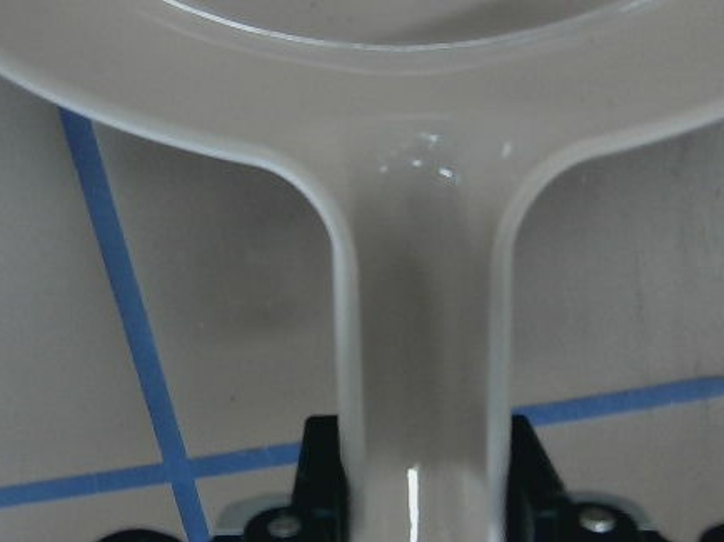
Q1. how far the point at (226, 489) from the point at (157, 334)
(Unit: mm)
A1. 73 millimetres

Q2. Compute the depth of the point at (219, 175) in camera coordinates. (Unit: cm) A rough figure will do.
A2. 28 centimetres

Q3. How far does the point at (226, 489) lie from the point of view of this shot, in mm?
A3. 320 millimetres

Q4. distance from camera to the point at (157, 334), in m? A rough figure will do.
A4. 0.30 metres

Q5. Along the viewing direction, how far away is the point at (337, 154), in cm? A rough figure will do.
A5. 14 centimetres

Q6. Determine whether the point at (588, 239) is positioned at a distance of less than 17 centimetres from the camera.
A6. No

